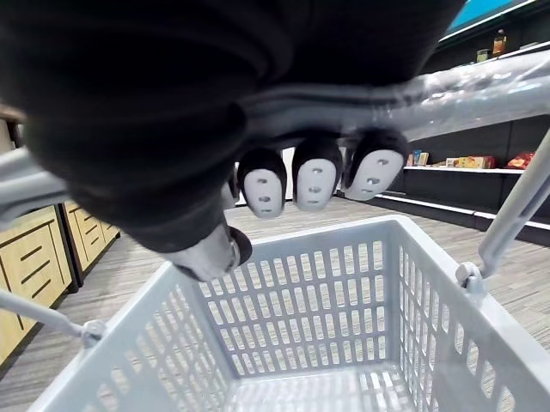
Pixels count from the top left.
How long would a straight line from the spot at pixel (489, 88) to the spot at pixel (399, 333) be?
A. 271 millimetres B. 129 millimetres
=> A.
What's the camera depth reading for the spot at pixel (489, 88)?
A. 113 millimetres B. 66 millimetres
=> B.
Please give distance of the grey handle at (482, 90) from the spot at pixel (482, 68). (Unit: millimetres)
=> 7 millimetres
